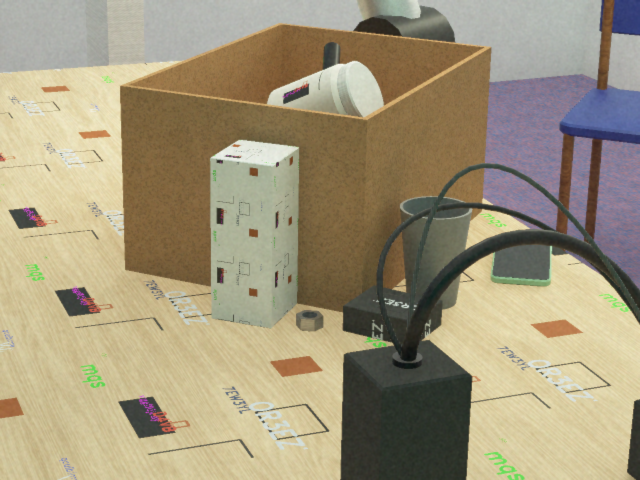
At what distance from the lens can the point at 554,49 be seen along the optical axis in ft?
19.729

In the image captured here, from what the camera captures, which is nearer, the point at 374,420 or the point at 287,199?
the point at 374,420

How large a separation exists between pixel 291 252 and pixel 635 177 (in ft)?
10.971

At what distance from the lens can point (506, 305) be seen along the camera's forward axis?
5.372 ft

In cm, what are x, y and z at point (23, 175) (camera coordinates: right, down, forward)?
(-41.3, -9.0, 205.4)

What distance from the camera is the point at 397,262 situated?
66.09 inches

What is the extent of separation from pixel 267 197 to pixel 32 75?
3.955 ft

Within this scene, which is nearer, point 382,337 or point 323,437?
point 323,437

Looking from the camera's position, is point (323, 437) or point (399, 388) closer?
point (399, 388)

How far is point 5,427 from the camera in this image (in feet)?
4.398

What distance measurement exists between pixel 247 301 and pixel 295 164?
15.4cm

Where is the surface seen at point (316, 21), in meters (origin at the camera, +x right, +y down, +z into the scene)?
(-0.013, -0.823, 5.556)

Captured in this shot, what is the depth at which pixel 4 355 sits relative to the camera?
1.488 metres

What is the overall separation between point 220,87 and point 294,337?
43.3cm

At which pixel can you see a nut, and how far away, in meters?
(309,320), 1.555 meters

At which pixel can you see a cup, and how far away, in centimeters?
(437, 244), 158.5 centimeters

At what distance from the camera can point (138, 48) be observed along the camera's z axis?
4.108 m

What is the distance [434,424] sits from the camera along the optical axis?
43.47 inches

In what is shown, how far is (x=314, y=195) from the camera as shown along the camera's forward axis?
62.23 inches
